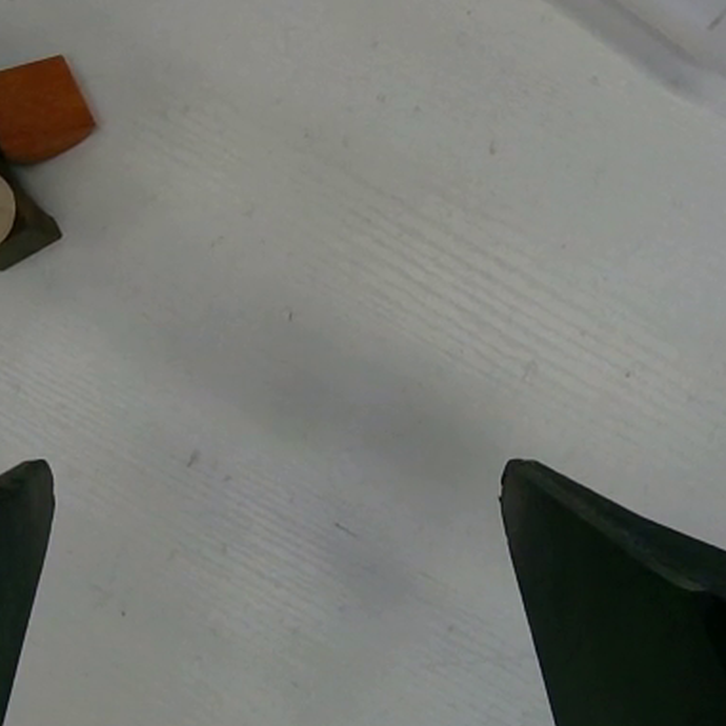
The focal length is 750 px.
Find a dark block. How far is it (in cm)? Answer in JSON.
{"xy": [37, 229], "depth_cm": 26.9}
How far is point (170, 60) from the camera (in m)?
0.279
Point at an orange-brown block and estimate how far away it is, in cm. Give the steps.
Position in the image: (33, 101)
Endpoints: (15, 67), (56, 153)
Span in pixels = sqrt((56 - 15)^2 + (153 - 67)^2) = 95 px
True span ≈ 3.3 cm
Distance from the camera = focal length * true span / span in pixels = 750 * 3.3 / 95 = 26.1 cm
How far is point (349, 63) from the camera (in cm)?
26.9
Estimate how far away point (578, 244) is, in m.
0.260
